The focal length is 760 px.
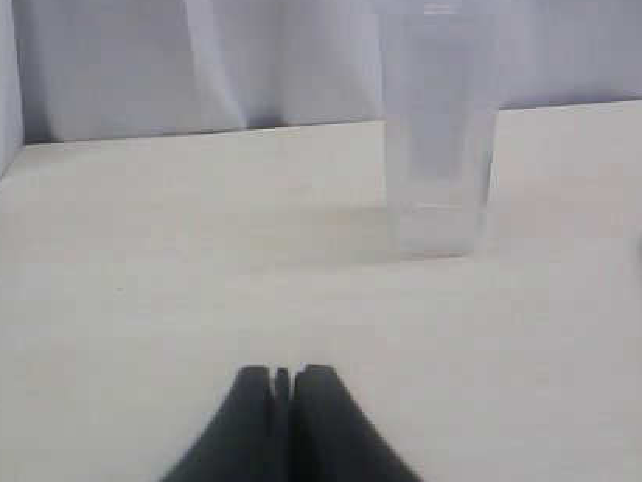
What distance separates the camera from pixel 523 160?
0.602 metres

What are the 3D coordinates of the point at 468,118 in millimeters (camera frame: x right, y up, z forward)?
(84, 70, 442)

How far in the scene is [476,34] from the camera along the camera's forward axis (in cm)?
41.2

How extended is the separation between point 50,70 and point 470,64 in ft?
1.231

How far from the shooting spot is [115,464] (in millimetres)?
355

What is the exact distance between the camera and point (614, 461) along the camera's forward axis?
1.129 feet

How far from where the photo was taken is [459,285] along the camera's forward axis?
1.522 ft

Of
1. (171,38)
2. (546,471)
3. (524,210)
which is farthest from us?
(171,38)

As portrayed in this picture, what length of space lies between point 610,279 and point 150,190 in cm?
33.5

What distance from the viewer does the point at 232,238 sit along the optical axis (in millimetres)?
521

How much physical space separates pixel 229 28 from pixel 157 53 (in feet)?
0.206

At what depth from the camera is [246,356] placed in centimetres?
41.5

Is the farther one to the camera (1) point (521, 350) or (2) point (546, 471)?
(1) point (521, 350)

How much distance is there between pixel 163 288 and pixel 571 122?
0.384 m

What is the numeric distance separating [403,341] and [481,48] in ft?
0.537

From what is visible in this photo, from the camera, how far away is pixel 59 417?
0.383 meters

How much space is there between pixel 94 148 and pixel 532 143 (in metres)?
0.368

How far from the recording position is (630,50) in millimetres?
674

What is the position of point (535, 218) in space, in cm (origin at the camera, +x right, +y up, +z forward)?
(14.6, 1.5, 52.7)

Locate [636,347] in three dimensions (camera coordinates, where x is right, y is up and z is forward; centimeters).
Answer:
(16.5, -5.6, 40.9)

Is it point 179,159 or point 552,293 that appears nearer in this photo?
point 552,293

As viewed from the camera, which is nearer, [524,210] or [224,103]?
[524,210]

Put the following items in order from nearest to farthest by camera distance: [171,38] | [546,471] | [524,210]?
[546,471] → [524,210] → [171,38]
